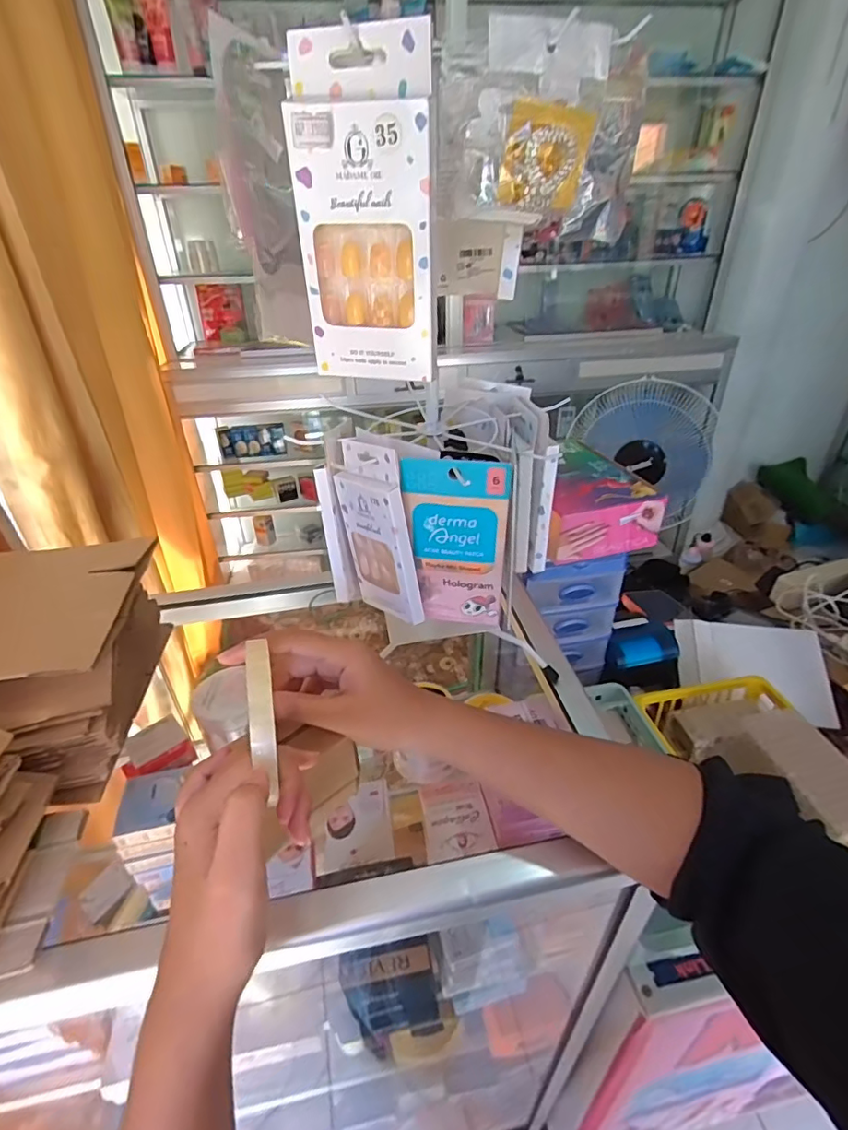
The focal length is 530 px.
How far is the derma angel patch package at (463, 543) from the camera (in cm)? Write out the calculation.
Endpoints: (455, 459), (455, 623)
True size ≈ 12.7 cm
Size in pixels = 623 − 459 = 164 px
Distance from the camera = focal length × true size / size in pixels = 530 × 12.7 / 164 = 41.0 cm
